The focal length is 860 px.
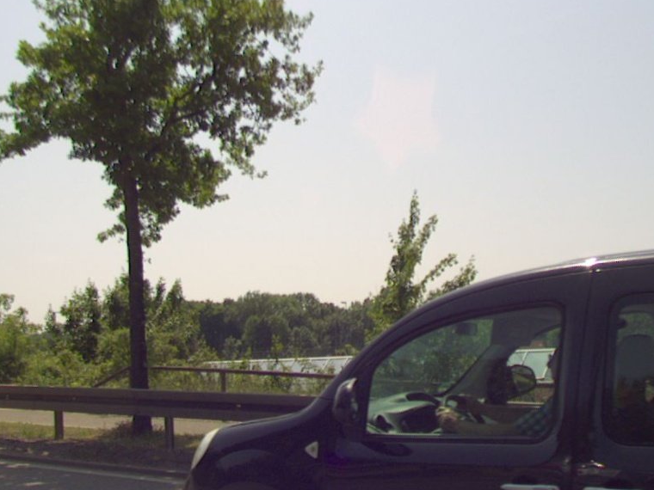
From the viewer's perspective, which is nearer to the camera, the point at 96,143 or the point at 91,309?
the point at 96,143

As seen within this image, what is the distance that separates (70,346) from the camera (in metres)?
22.0

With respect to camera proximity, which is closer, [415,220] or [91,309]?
[415,220]

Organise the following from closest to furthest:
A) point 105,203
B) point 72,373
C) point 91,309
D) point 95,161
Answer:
point 95,161
point 105,203
point 72,373
point 91,309

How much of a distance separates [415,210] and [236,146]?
3.24m

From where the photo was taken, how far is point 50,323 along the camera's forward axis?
889 inches

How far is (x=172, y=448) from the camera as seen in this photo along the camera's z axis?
9.94m

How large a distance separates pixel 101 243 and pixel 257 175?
2791 mm

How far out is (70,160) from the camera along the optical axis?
11.8 m

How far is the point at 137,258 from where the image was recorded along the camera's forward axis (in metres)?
11.4

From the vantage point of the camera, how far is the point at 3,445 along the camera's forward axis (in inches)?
418

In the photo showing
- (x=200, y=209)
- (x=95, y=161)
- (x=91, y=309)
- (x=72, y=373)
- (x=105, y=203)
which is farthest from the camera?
(x=91, y=309)

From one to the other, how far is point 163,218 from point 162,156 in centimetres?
210

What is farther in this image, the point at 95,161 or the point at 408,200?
the point at 408,200

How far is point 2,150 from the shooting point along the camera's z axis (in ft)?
38.1

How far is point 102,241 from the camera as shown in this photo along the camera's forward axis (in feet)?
44.0

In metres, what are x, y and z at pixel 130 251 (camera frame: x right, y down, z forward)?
(-2.61, 0.09, 11.38)

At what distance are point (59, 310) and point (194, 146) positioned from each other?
12.4 meters

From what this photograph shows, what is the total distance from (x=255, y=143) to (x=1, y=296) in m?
16.5

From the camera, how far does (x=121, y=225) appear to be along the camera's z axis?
13.4 metres

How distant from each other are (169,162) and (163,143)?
0.60 metres

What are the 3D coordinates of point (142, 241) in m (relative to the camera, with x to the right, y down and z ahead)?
(-2.51, -0.04, 11.64)

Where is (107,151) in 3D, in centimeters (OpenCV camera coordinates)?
(-309, -127, 1216)
